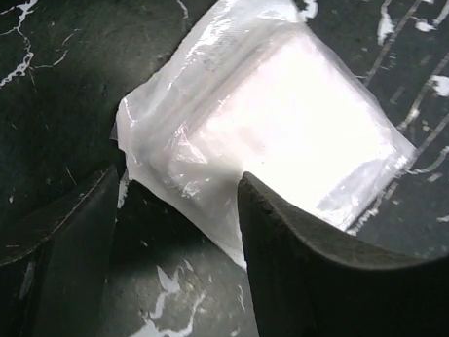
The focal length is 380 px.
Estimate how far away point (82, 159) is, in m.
0.150
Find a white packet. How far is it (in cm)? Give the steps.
Location: (252, 95)
Opposite edges: (176, 51), (353, 221)
Size in pixels = √((353 − 176)² + (221 − 51)²) = 245 px
Real size ≈ 10.7 cm
Distance from the camera = focal length × real size ÷ size in pixels = 380 × 10.7 ÷ 245 = 16.6 cm
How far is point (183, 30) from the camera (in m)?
0.154
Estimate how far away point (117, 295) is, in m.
0.156
